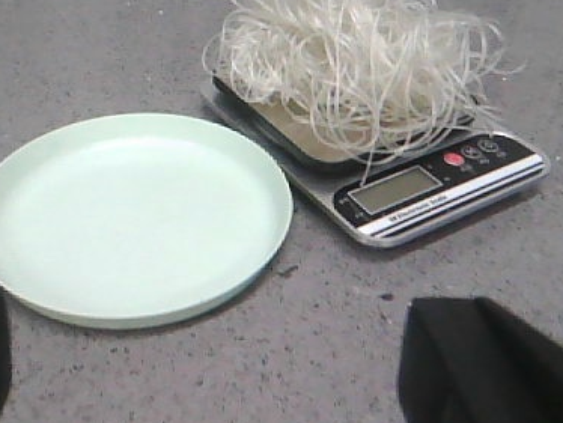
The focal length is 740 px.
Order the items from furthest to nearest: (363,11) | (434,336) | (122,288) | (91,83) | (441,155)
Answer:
(91,83) > (441,155) > (363,11) > (122,288) > (434,336)

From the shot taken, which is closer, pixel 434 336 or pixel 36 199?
pixel 434 336

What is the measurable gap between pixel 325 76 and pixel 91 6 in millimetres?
326

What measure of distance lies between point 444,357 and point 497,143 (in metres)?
0.407

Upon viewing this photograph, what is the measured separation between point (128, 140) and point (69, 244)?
0.103 m

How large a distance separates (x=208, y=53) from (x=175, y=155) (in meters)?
0.158

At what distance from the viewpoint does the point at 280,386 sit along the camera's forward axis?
0.352 meters

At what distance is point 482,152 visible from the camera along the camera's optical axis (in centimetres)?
47.3

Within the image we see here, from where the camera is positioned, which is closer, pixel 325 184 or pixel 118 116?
pixel 325 184

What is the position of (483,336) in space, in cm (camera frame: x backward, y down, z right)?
(-10.0, 1.6, 2.6)

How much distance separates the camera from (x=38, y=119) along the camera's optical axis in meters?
0.518

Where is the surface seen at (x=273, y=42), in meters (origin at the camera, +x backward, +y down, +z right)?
(-0.463, -0.106, -0.005)

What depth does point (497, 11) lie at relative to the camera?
2.262 ft

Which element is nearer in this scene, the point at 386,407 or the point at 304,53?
the point at 386,407

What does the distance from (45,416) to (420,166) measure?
260mm

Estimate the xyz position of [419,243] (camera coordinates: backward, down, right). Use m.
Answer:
(-0.437, 0.018, 0.079)

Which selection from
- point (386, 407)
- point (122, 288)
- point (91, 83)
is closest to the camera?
point (386, 407)

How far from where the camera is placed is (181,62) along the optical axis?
59.4 cm

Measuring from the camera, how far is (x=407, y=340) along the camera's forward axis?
0.110 m

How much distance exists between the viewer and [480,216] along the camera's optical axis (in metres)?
0.459

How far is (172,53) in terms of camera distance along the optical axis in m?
0.608

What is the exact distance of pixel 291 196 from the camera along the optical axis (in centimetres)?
43.0

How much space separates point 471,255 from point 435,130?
91 mm
